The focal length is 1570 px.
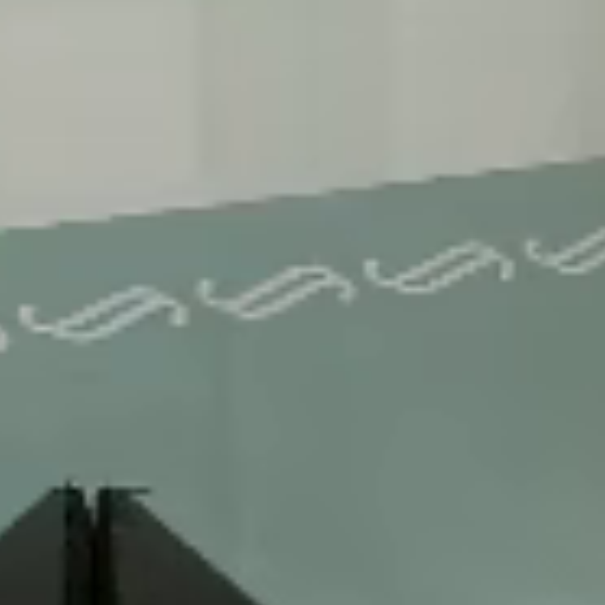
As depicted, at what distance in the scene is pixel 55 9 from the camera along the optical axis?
275 millimetres

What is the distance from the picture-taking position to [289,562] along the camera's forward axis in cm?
32.2

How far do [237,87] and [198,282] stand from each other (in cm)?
3.8

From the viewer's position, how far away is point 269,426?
31.3cm

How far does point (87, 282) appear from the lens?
0.952 ft

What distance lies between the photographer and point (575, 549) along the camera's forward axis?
0.35 meters

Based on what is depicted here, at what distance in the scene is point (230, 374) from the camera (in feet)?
1.01

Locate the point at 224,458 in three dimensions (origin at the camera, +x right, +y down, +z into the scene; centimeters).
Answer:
(-1.5, 3.1, 31.1)

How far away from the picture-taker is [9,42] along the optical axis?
0.27 meters

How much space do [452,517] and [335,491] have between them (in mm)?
29

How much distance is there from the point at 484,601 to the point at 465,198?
90 mm

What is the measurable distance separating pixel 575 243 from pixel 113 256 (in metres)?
0.10

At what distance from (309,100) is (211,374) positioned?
0.06 meters

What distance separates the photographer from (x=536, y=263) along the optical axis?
329 mm

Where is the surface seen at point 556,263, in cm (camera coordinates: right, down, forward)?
(5.2, -0.8, 33.1)

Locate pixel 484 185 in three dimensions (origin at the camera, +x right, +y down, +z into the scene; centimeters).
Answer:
(3.6, -2.3, 32.0)

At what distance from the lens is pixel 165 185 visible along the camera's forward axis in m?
0.29

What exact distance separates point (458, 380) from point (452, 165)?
0.04 metres
